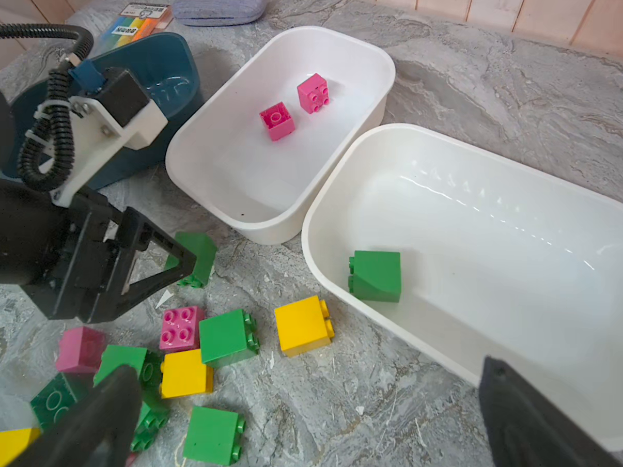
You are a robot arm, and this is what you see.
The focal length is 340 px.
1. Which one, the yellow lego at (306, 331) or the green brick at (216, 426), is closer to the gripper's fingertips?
the yellow lego
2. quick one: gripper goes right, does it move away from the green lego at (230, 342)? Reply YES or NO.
YES
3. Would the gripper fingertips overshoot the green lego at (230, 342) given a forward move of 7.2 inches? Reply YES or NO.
YES
